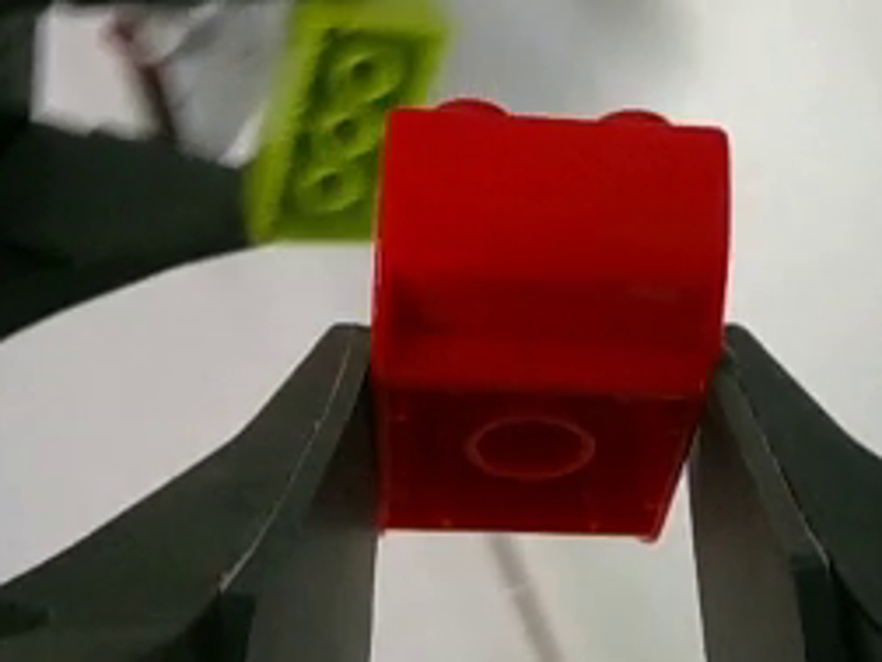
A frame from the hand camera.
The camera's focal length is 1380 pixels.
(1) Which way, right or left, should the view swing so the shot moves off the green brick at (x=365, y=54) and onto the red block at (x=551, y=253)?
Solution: right
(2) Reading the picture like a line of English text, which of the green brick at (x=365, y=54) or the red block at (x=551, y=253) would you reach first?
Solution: the green brick
